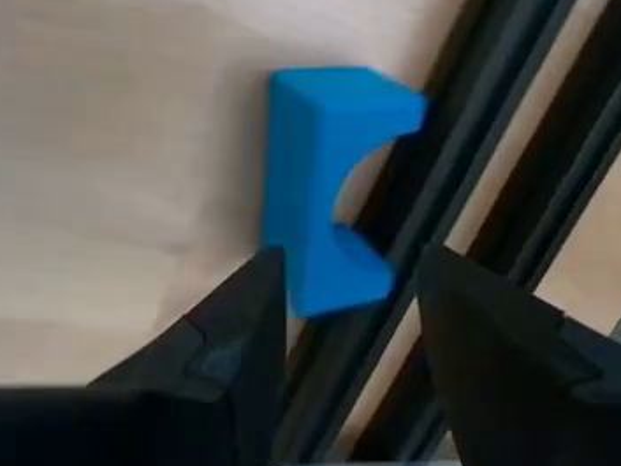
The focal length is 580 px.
Operator: If someone pokes the left side of the black rail at pixel column 475, row 109 from the camera's perspective, does it slide farther or closer with respect to the small blue arch block at pixel column 331, row 185?
Robot: farther
Operator: Sweeping upward from the bottom border of the picture, would the small blue arch block at pixel column 331, row 185 be reached after the black rail at pixel column 475, row 109?
Robot: no
Operator: Which way should the gripper move sideways to bump into the black rail at pixel column 475, row 109, left or right, from the camera's view?
Robot: right
Operator: Which is safer from a crop that removes the top part of the photo, the black rail at pixel column 475, row 109 or the small blue arch block at pixel column 331, row 185?
Robot: the small blue arch block
